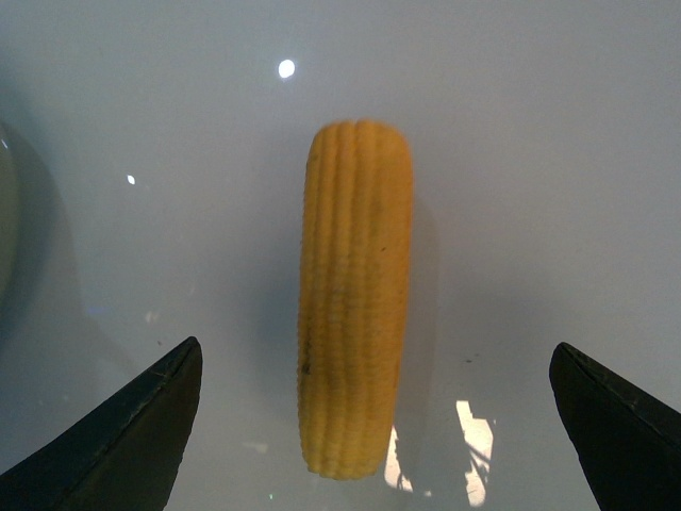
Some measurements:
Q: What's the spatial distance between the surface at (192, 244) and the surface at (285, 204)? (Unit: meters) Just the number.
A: 0.058
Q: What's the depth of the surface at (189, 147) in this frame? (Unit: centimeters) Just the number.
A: 25.1
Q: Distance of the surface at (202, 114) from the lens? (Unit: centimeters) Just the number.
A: 25.4
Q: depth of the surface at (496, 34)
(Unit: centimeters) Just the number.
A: 23.6
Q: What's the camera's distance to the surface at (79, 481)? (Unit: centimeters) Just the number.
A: 6.0
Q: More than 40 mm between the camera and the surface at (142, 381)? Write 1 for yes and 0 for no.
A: 1
